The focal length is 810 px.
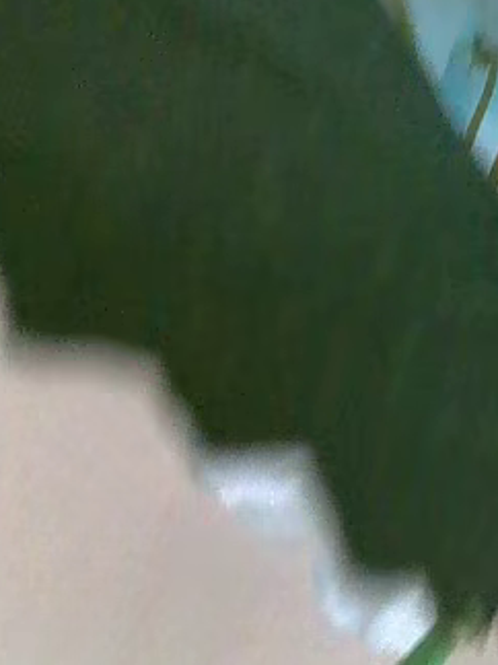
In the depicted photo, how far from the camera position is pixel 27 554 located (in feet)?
0.431

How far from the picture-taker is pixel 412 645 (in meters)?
0.137

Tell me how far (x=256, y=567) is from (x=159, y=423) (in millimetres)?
30

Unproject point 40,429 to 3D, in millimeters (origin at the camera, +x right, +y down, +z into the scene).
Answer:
(-35, 16, 133)

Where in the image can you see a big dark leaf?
[186,145]

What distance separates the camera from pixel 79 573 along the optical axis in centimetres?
13.2

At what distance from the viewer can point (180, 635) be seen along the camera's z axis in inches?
5.22

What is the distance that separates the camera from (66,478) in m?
0.133

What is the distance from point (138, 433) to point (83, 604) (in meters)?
0.030

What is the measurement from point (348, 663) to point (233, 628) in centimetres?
2.1

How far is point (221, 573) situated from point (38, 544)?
31 mm

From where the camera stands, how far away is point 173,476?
0.135 metres

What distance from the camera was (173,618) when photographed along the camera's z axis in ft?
0.436

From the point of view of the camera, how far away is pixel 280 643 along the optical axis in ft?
0.441

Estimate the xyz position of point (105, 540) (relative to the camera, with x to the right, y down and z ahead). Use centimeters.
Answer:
(-2.4, 3.5, 13.3)
